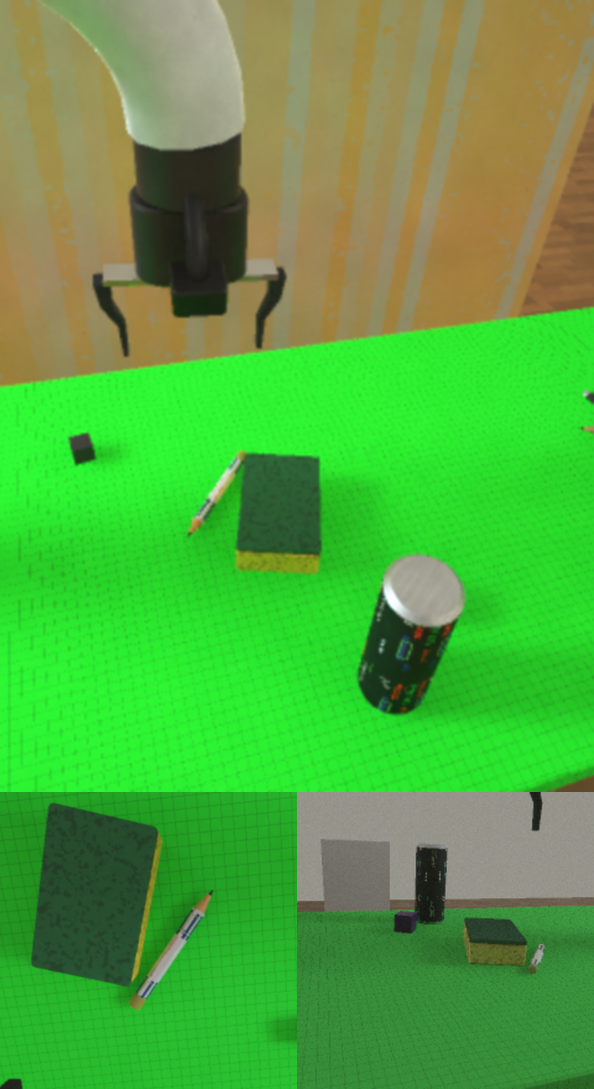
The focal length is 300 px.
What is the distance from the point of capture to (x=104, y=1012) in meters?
0.260

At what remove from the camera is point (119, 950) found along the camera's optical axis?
21.8 cm

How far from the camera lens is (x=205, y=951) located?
24.3 centimetres

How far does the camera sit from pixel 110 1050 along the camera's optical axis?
264 millimetres

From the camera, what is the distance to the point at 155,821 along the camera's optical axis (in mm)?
238

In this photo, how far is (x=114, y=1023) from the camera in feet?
0.855

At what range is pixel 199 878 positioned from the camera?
0.779 ft

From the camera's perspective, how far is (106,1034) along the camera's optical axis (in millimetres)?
263

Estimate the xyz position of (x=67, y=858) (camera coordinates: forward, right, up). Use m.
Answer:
(0.216, -0.052, 0.053)

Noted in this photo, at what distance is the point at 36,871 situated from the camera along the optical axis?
25.5 centimetres
